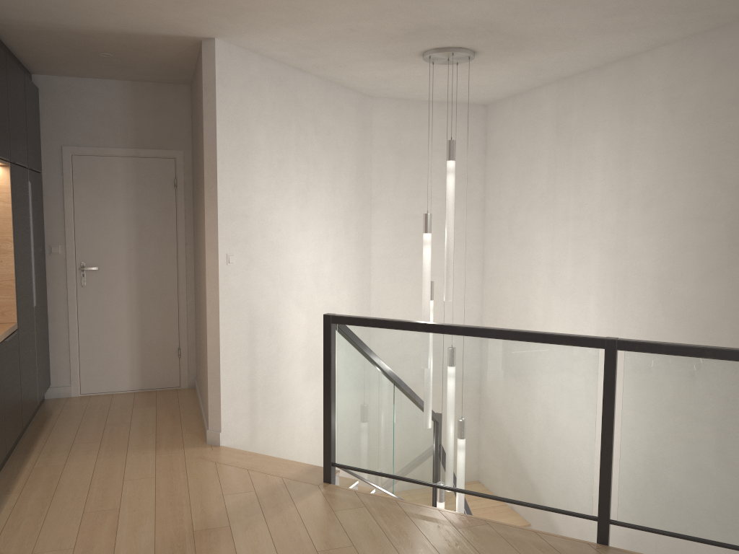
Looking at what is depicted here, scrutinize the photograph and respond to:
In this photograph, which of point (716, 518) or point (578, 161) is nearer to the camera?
point (716, 518)

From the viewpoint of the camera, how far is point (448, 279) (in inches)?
175

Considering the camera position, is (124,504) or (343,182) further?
(343,182)

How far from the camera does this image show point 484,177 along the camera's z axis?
258 inches

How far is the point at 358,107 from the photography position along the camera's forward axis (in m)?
5.88

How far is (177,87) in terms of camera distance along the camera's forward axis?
5.56 m

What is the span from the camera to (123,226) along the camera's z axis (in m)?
5.53

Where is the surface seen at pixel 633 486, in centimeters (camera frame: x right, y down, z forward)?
(124, 99, 301)

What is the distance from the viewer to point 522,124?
19.3ft

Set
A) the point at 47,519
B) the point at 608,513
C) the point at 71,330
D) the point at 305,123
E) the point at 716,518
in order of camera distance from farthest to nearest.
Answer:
the point at 71,330 > the point at 305,123 > the point at 47,519 > the point at 608,513 > the point at 716,518

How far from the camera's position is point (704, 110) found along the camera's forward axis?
3921 mm

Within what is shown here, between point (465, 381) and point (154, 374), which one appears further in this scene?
point (154, 374)

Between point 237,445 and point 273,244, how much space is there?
148 cm

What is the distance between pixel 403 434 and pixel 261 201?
6.67 ft

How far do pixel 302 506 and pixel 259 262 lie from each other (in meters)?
1.85

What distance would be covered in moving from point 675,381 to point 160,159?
14.6ft

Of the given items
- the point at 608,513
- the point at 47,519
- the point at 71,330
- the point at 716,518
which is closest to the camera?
the point at 716,518

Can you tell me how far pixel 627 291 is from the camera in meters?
4.60

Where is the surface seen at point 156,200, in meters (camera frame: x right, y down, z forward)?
(-1.86, -0.67, 5.59)

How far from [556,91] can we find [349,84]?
1.75 meters

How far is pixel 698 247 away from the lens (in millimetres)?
3987

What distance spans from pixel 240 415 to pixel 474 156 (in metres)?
3.56

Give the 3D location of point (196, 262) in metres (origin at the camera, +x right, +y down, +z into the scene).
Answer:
(-1.44, -0.12, 5.33)
